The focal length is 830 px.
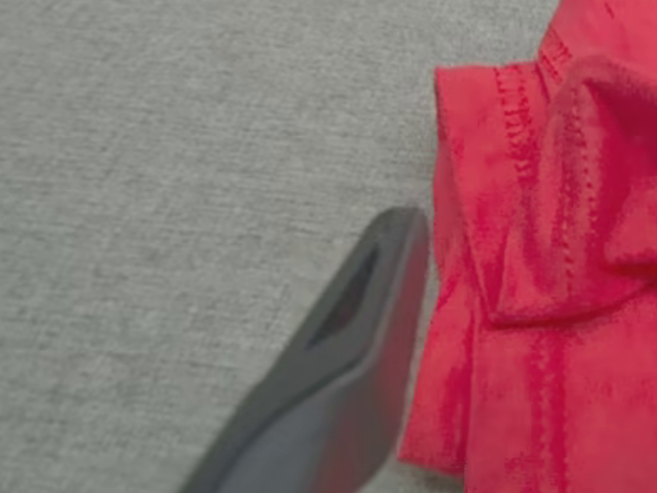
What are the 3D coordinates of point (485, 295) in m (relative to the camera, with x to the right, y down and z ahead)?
(0.028, 0.009, 0.151)

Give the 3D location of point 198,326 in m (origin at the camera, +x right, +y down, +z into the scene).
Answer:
(-0.022, 0.014, 0.170)

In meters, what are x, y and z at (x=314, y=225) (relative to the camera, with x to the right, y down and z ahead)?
(-0.002, -0.004, 0.181)

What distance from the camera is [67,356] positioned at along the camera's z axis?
17.2 cm

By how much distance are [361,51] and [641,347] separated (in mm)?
114

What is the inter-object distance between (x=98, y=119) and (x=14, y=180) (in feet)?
0.074

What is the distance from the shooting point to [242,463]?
77mm

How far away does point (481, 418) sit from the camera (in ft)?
0.456

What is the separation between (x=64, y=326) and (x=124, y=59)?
0.083 metres

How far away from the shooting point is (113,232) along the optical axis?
19.0cm

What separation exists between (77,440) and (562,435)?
81 millimetres

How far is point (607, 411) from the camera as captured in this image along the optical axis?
0.452ft

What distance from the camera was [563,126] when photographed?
14.4 cm

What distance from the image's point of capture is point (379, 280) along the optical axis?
9.4 centimetres

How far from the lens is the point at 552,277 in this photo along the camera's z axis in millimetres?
145

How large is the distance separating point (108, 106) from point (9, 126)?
2.1cm

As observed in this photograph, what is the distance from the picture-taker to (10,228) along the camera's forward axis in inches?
7.74
